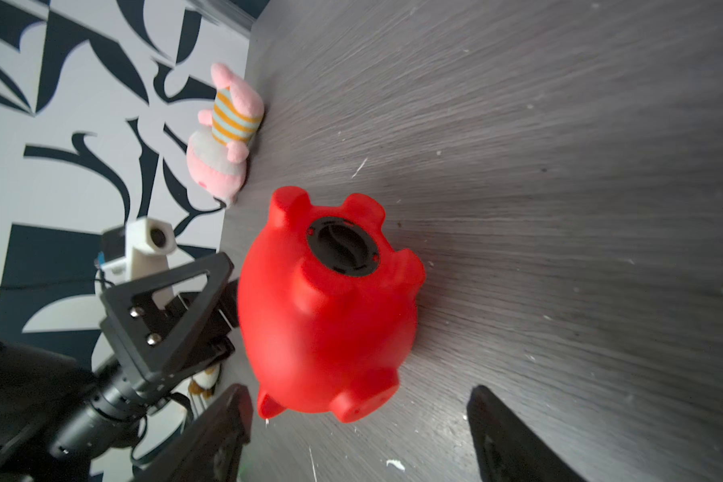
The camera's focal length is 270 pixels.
Input: For alignment with the piggy bank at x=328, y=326, how much vertical motion in the tool frame does the gripper need?
Output: 0.7 centimetres up
Input: The gripper needs to line up with the piggy bank; what side-to-side move does that take?
Output: 1.9 centimetres to the left
Input: What's the along-axis gap between the gripper tips and the piggy bank?
Output: approximately 2.5 centimetres
